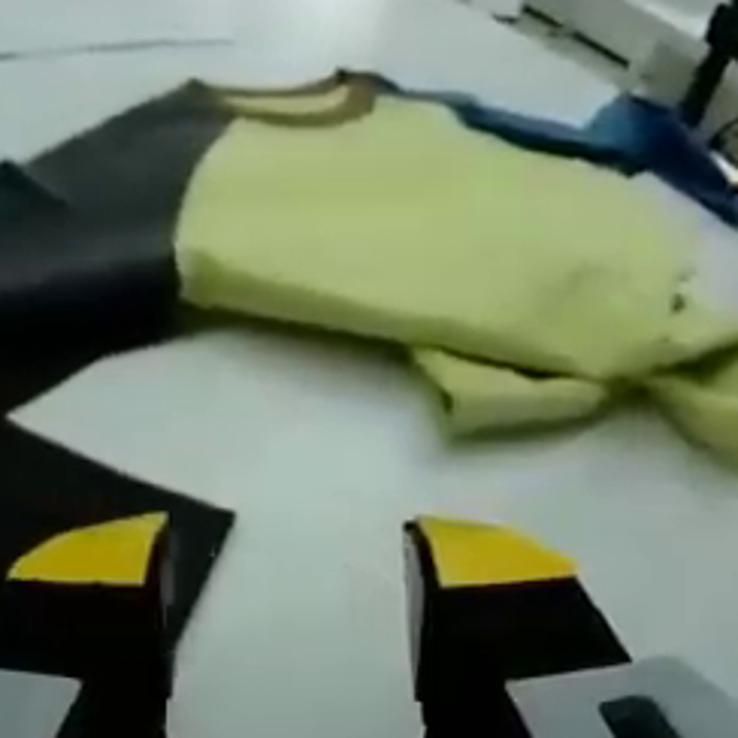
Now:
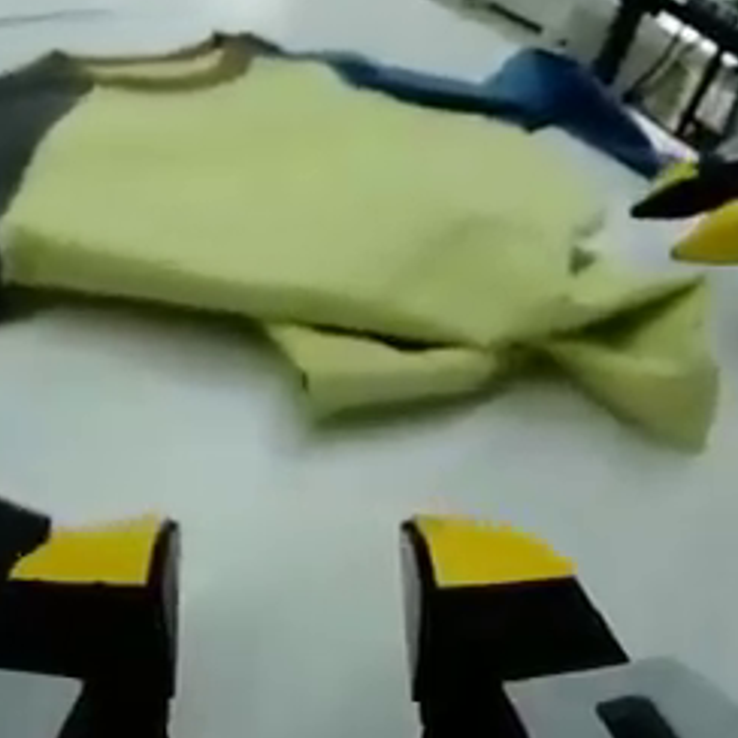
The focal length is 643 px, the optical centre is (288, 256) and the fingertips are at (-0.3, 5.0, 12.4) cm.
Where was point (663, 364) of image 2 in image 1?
out of view
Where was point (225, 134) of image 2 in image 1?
[358, 170]
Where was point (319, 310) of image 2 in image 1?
[460, 339]
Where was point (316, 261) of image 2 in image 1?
[451, 295]
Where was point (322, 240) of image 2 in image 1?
[450, 275]
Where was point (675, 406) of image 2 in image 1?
out of view
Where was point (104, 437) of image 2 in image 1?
[272, 446]
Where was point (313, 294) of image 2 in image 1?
[454, 325]
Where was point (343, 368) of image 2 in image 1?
[482, 392]
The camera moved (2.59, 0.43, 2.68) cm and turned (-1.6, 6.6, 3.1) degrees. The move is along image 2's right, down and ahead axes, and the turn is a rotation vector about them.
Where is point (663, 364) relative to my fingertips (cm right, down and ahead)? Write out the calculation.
Match in image 1: out of view, so can't triangulate
Depth ≈ 20.4 cm
Right of the camera ≈ 13.7 cm
Down from the camera ≈ 3.9 cm
From the fingertips = (right, down, depth) − fingertips = (13.7, 3.9, 20.4) − (-0.3, 5.0, 12.4) = (14.0, -1.1, 8.0) cm
Would the fingertips close on that exact spot? no
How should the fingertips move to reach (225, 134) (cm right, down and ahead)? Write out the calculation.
Match in image 1: (358, 170)
Lens distortion: small
Corrected for the turn = (358, 170) rotated by (1.6, -6.6, -3.1) degrees = (279, 150)
Parallax in x = 279 − 225 = 54 px
Pixels from centre = 279 − 288 = -9 px
Depth = (focal length × move right − pixels from centre × move ahead) / parallax = (643 × 2.59 − (-9) × 2.68) / 54 = (1665.37 − (-24.12)) / 54 = 1689.49 / 54 = 31.3 cm
Right of the camera = (x − centre x) × depth / focal length = (225 − 288) × 31.3 / 643 = -3.1 cm
Down from the camera = (y − centre y) × depth / focal length = (134 − 256) × 31.3 / 643 = -5.9 cm
From the fingertips = (right, down, depth) − fingertips = (-3.1, -5.9, 31.3) − (-0.3, 5.0, 12.4) = (-2.8, -10.9, 18.9) cm
Would the fingertips close on that exact spot? no
